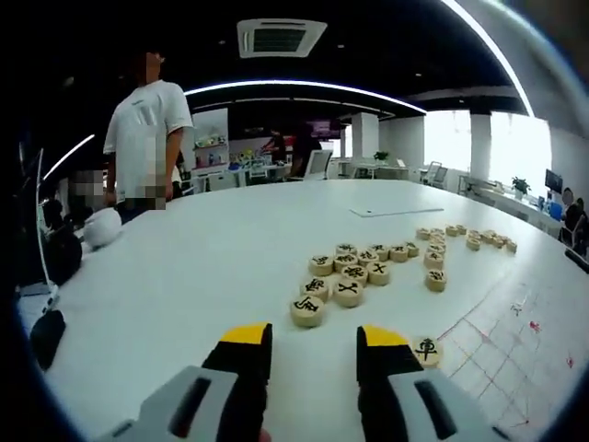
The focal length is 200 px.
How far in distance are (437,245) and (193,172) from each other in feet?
12.323

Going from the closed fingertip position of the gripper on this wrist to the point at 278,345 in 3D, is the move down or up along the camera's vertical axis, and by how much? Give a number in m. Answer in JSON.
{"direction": "down", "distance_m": 0.026}

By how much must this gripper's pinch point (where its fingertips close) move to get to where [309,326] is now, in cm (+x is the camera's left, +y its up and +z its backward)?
(-0.4, -1.8, -1.3)

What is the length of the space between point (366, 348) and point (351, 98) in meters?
5.991

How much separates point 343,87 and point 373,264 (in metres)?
4.582

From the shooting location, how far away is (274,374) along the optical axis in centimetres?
9.9

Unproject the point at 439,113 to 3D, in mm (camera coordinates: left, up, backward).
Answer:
(-3603, 3369, -3581)

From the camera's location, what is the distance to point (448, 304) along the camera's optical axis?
0.465 feet

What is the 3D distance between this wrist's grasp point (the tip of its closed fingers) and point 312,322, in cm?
2.0

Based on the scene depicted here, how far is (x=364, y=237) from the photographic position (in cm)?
29.2

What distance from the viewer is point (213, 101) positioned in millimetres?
3584

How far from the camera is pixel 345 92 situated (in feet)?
13.068

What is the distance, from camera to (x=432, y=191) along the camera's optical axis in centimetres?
75.7

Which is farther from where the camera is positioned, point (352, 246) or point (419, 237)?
point (419, 237)

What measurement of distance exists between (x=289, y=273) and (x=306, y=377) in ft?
0.393

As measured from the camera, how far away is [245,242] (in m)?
0.281

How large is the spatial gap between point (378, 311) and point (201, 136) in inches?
166.72

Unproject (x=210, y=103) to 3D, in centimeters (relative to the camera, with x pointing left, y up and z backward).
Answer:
(247.7, 338.6, -360.4)

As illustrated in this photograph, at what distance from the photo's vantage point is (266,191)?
69.6 cm

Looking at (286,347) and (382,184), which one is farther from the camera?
(382,184)

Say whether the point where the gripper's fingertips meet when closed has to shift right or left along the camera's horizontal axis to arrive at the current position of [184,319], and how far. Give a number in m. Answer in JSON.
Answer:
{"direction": "left", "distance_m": 0.106}

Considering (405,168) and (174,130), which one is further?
(405,168)

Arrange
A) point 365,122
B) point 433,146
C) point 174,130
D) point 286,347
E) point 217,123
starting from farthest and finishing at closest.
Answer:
point 365,122, point 433,146, point 217,123, point 174,130, point 286,347

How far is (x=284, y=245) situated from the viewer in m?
0.271

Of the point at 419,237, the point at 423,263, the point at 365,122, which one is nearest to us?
the point at 423,263

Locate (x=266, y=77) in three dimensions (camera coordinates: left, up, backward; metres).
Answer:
(0.818, 3.144, -2.816)

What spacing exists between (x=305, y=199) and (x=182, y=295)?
0.426 meters
